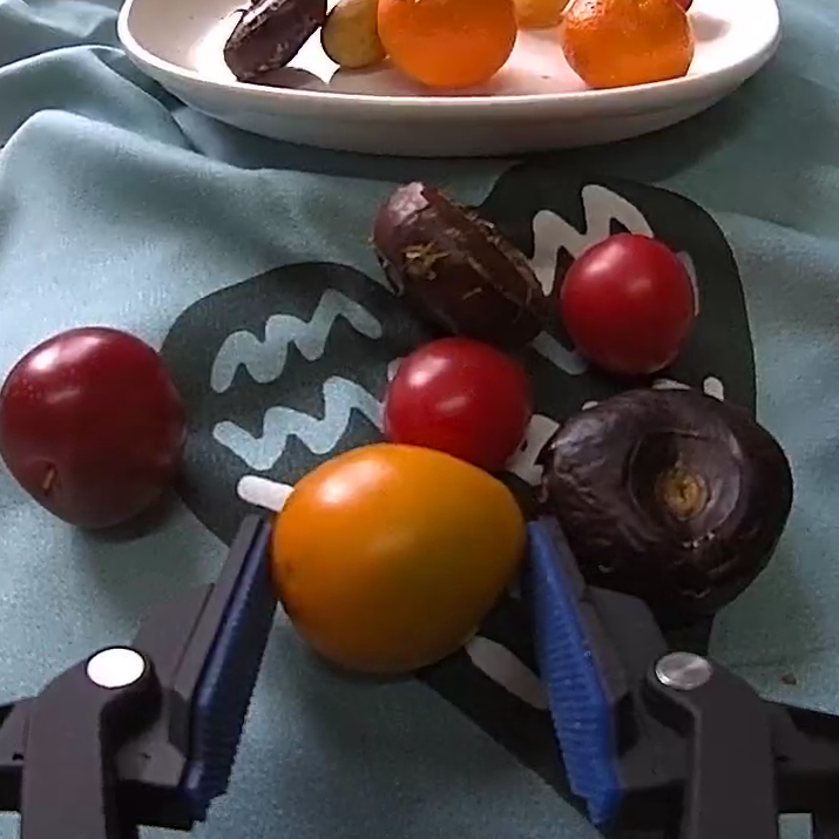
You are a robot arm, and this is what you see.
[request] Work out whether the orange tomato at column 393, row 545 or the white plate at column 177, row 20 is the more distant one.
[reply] white plate
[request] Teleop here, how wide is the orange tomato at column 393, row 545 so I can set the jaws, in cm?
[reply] 3.6
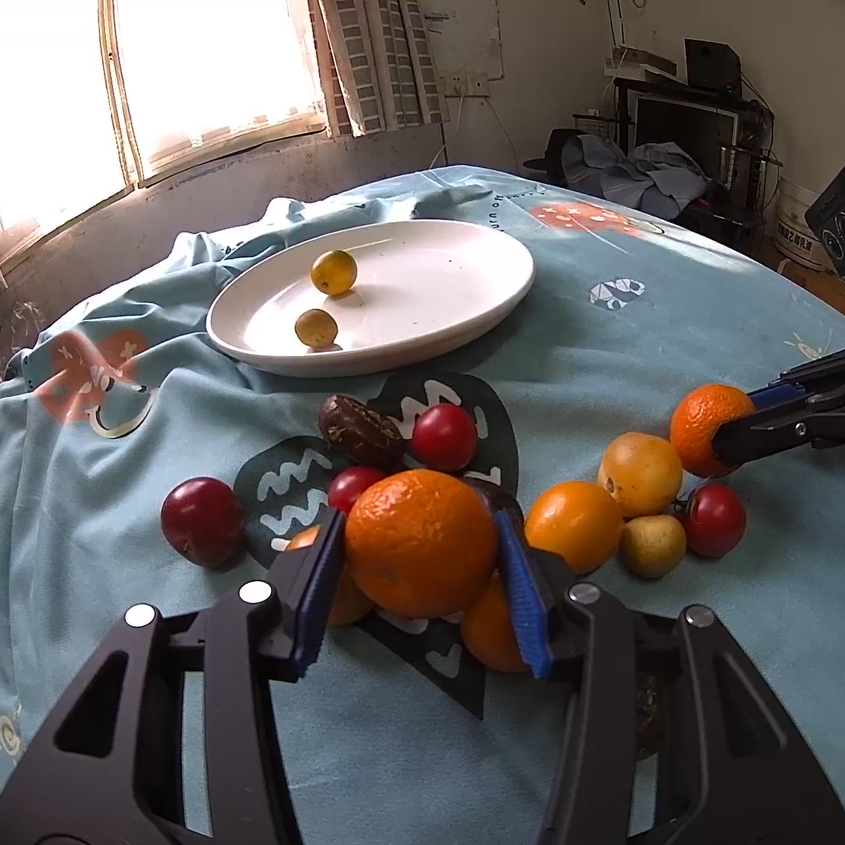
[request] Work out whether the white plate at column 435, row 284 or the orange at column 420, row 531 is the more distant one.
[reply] white plate
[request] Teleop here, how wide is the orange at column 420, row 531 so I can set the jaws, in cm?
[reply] 4.1
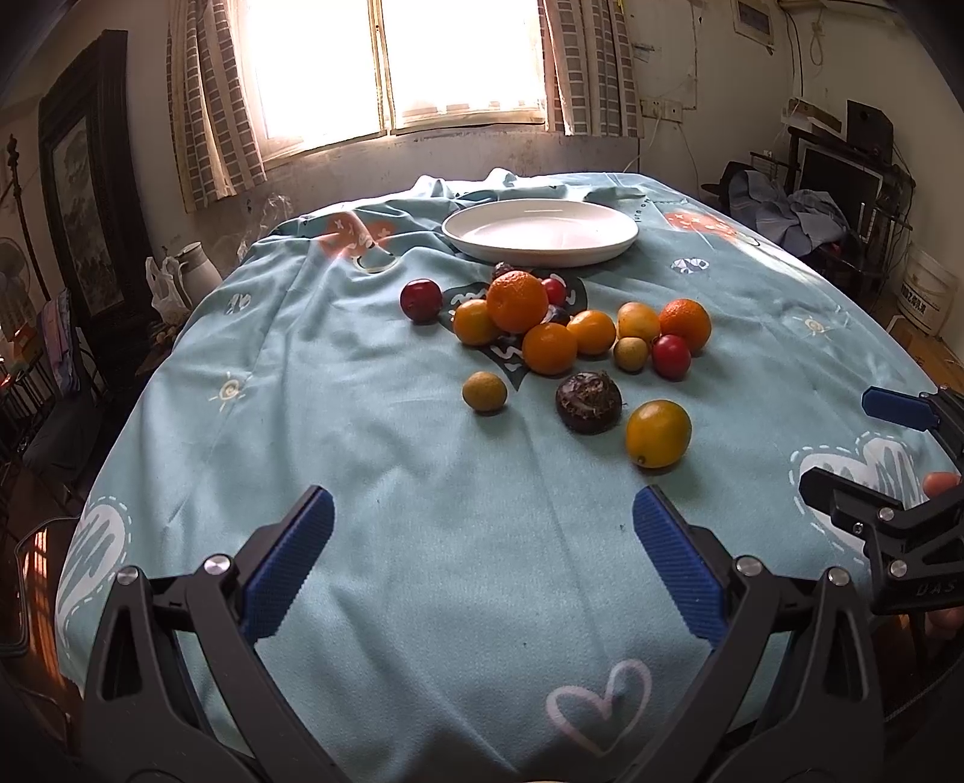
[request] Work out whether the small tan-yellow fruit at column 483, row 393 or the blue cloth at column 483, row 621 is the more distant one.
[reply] small tan-yellow fruit
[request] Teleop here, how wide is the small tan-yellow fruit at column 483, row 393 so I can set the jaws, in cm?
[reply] 2.9
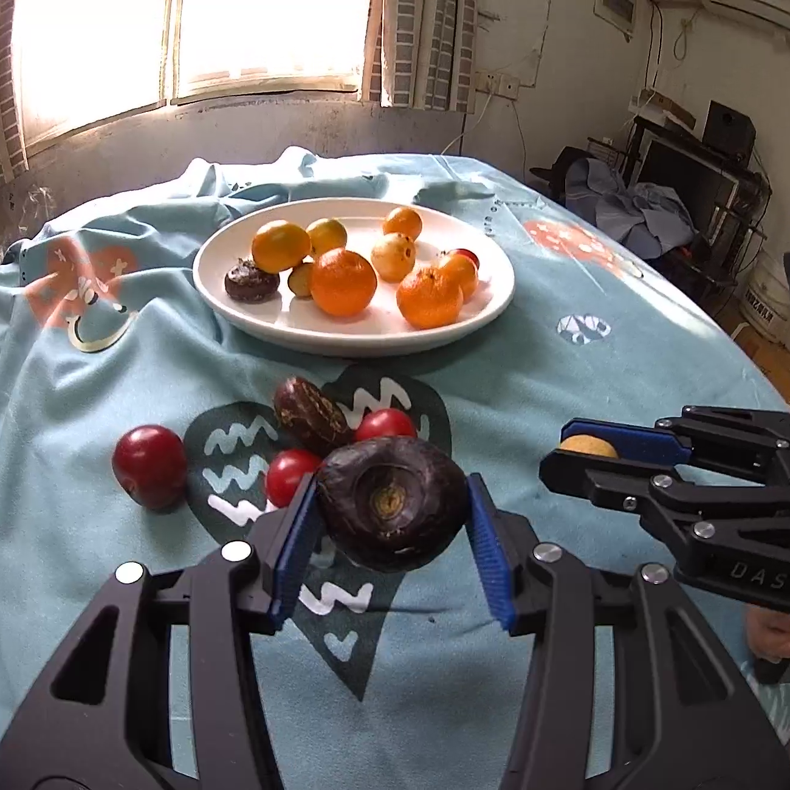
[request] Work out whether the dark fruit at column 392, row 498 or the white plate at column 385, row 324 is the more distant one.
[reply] white plate
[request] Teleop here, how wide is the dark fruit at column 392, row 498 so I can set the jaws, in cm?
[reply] 4.4
